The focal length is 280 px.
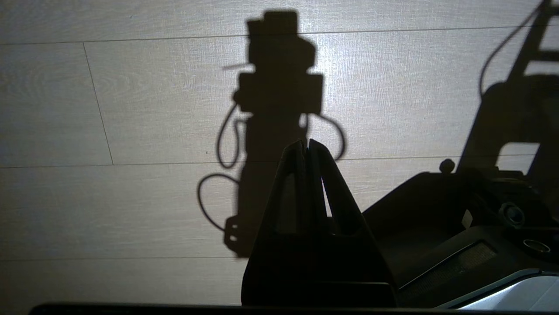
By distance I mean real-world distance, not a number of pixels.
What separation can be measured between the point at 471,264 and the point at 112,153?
0.53 metres

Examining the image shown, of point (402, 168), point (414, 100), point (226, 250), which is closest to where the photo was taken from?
point (414, 100)

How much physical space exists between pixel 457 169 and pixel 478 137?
0.204 ft

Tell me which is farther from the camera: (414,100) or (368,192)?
(368,192)

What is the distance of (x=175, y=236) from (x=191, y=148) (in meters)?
0.18

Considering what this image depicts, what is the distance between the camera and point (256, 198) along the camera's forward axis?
1.659 ft

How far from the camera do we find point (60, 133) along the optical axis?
1.553ft

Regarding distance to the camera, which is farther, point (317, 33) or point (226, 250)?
point (226, 250)

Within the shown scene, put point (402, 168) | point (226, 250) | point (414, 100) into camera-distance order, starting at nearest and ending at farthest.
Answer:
point (414, 100) → point (402, 168) → point (226, 250)

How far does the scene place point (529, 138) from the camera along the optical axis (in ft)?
1.51

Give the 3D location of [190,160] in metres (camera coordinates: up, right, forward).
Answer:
(0.000, -0.151, 0.482)

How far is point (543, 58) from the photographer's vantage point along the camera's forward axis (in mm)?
419

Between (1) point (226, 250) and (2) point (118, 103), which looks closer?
(2) point (118, 103)

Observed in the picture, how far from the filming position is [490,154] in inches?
18.51

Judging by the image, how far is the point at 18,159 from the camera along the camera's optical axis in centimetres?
49.3

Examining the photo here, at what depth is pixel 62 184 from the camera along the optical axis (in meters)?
0.51

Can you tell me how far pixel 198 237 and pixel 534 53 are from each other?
623 millimetres

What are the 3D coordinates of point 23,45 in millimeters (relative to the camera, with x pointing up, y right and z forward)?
(173, -386, 427)

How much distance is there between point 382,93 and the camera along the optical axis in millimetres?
441

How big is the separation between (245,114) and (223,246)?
0.26 m

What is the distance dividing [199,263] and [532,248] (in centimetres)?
50.9

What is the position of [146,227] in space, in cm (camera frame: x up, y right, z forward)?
(-12.6, -24.9, 53.3)

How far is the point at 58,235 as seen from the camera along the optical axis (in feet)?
1.79
